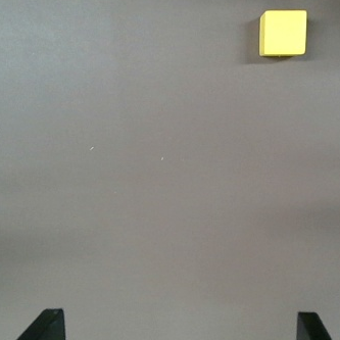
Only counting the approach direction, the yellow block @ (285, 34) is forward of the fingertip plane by 33.1 cm.
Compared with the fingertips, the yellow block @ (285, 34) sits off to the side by 10.3 cm right.
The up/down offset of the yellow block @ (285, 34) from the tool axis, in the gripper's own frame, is 19.5 cm up.
